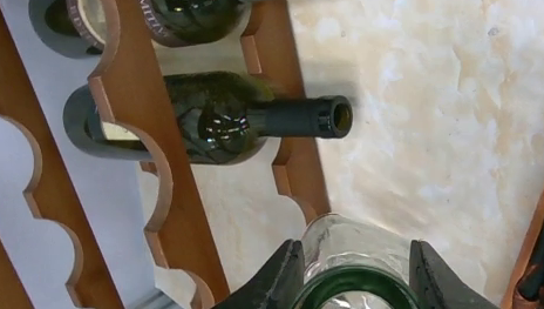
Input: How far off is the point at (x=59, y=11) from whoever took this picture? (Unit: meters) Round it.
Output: About 0.46 meters from the camera.
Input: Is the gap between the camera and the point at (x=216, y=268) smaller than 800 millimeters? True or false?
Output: true
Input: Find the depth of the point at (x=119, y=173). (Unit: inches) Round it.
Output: 26 inches or so.
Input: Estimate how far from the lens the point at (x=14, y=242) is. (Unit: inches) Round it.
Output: The depth is 24 inches.
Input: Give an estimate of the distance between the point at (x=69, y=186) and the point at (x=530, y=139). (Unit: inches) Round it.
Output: That's roughly 16 inches.
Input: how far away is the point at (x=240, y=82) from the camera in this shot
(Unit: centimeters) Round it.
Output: Somewhere near 40 centimeters.
